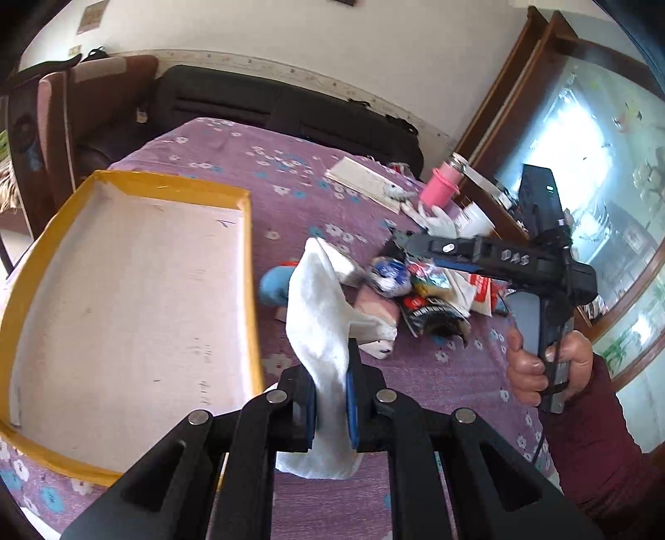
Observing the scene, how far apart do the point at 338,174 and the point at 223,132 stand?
1.050ft

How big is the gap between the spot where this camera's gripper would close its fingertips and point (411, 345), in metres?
0.196

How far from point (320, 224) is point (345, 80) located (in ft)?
5.155

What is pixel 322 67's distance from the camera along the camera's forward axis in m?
1.253

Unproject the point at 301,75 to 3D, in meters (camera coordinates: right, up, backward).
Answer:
(-0.196, 1.341, -1.277)

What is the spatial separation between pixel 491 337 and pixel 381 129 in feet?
4.996

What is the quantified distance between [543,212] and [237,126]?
0.724m

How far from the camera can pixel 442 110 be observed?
150.9 centimetres

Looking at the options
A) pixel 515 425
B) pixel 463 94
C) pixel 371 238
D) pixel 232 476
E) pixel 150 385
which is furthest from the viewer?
pixel 463 94

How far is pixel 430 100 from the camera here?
145.2 centimetres

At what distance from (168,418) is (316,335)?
0.142 metres

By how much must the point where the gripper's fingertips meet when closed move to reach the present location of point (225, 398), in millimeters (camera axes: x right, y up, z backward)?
(-82, -58, -40)

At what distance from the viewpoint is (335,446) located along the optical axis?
0.087 m

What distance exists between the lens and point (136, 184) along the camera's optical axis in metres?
0.243

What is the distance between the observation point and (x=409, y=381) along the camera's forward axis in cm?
25.6

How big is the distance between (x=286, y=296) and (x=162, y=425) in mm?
149

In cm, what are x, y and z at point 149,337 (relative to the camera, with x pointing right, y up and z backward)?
(-15.3, -4.9, -17.1)

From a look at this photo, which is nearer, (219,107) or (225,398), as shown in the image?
(225,398)

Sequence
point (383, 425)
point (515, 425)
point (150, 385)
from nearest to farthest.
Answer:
1. point (383, 425)
2. point (150, 385)
3. point (515, 425)

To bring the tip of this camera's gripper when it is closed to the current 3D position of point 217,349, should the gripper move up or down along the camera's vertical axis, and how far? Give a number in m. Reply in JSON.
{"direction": "down", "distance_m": 0.025}

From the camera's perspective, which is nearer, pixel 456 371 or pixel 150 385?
pixel 150 385

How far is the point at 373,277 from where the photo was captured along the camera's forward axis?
300 millimetres

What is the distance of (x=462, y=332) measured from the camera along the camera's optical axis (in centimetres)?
30.6

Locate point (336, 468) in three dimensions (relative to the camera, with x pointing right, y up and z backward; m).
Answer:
(0.002, -0.081, -0.087)

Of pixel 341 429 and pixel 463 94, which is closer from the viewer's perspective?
pixel 341 429

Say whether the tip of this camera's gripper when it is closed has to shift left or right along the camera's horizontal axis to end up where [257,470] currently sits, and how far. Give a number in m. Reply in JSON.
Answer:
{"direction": "left", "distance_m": 0.017}

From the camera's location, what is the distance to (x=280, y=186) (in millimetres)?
423
